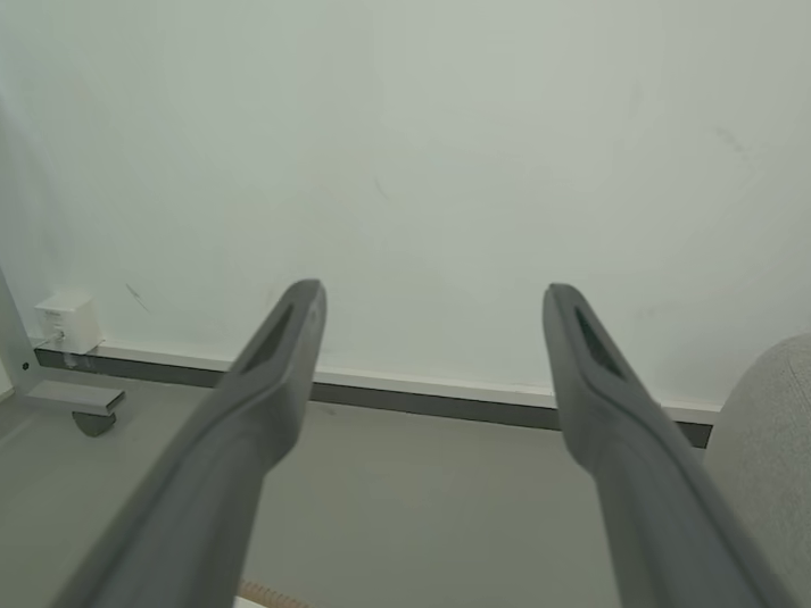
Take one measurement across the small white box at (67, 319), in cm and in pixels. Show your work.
Physical size ≈ 10.7 cm
Endpoints: (61, 294), (77, 353)
Size in the image = √((77 − 61)² + (353 − 294)²) = 61 px
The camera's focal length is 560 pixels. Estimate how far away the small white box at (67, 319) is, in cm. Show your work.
Distance = focal length × physical size / size in the image = 560 × 10.7 / 61 = 98.2 cm
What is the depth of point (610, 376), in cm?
8.5
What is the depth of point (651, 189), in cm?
65.5
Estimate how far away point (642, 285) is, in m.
0.708
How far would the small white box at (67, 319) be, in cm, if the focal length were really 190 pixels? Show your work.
Distance = focal length × physical size / size in the image = 190 × 10.7 / 61 = 33.3 cm
